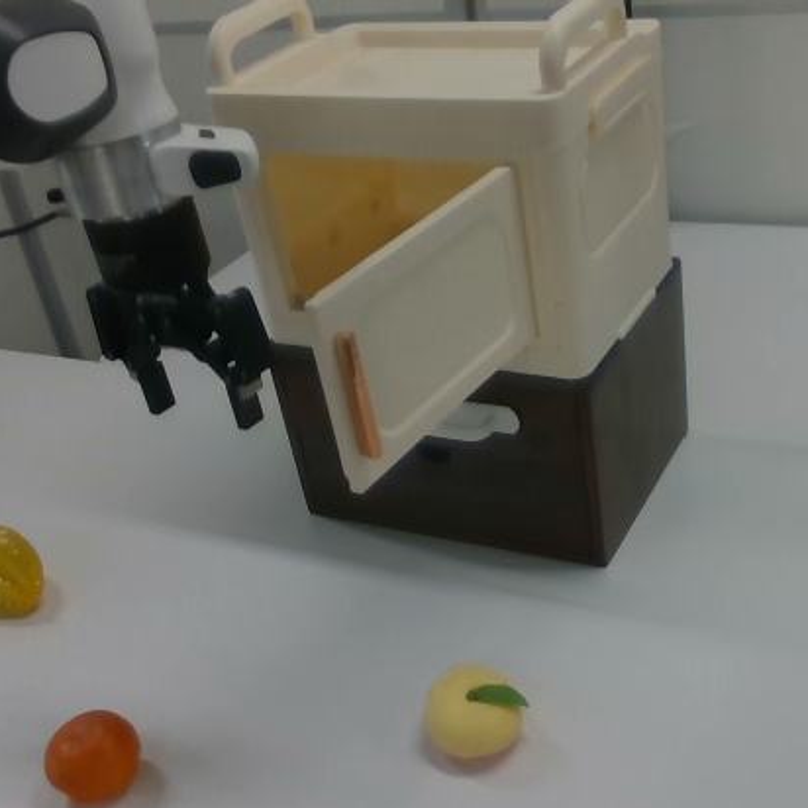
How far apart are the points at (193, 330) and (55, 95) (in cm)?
19.8
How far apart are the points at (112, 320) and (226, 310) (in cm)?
12.8
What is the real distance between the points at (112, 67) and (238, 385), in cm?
22.6
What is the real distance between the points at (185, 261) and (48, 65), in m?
0.17
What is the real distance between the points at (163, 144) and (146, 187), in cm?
3.0
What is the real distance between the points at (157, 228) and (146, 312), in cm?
7.7
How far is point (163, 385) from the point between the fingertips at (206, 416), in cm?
4.8
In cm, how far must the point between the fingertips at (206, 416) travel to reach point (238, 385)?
6.3
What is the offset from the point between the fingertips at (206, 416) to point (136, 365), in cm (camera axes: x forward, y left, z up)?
-0.8, 5.1, 3.8
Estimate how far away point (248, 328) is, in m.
0.82
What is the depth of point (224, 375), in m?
0.84
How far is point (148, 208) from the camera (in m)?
0.79
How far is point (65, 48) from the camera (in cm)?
67.9
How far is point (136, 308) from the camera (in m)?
0.85
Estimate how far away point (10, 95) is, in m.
0.66
